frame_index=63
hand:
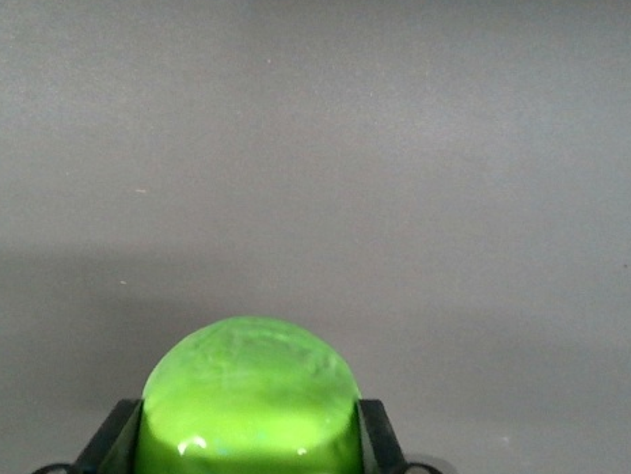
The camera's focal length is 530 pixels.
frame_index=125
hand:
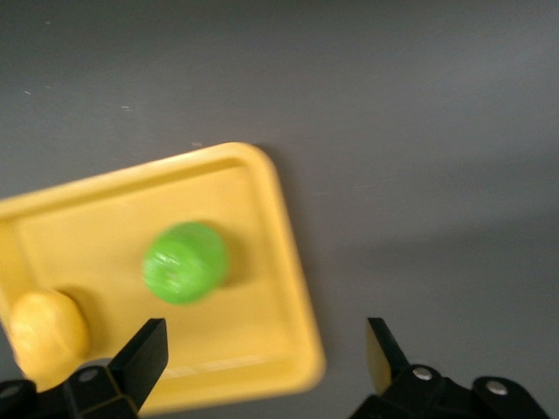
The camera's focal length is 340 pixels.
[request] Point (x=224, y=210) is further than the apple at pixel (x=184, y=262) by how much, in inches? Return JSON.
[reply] {"answer_in": 2.6}
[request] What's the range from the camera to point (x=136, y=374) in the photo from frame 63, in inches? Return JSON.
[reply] {"answer_in": 13.8}
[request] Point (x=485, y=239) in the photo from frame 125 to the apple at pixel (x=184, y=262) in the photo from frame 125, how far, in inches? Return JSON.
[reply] {"answer_in": 11.3}
